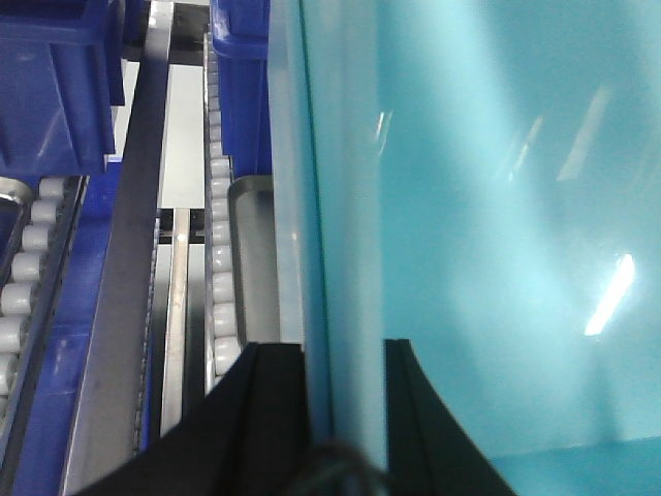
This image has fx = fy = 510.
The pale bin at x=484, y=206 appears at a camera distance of 226 mm.
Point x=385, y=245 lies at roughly 229 mm from the camera.
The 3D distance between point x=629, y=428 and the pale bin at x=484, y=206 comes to 107 mm.
